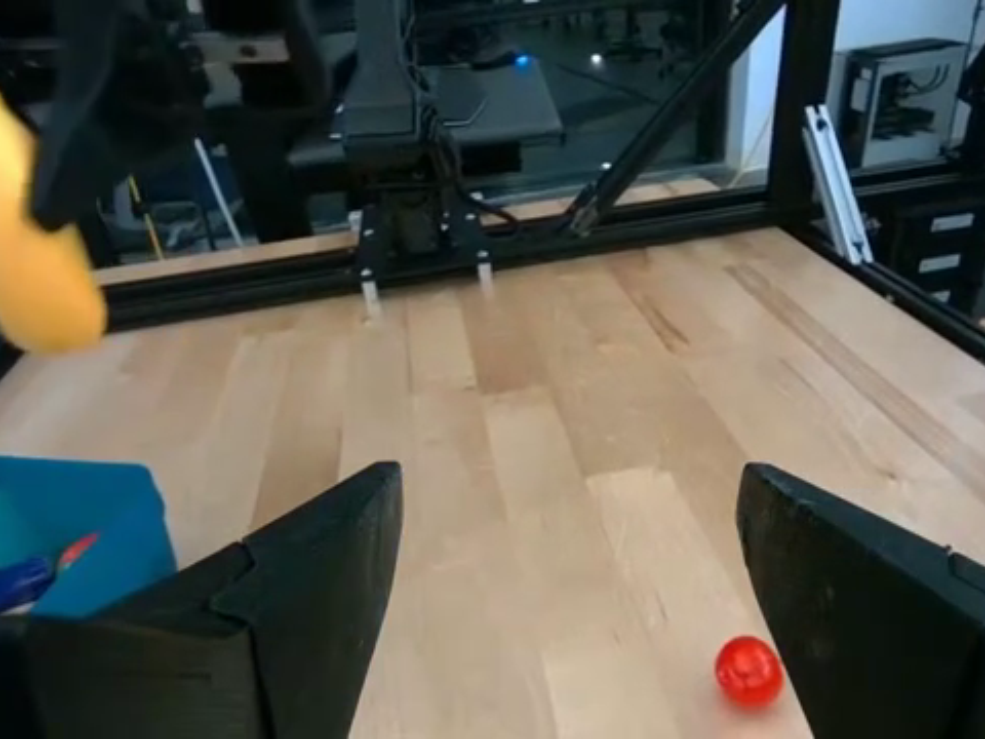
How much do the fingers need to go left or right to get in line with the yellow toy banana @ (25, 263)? 0.171 meters to the left
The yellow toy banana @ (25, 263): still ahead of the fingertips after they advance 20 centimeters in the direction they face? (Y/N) N
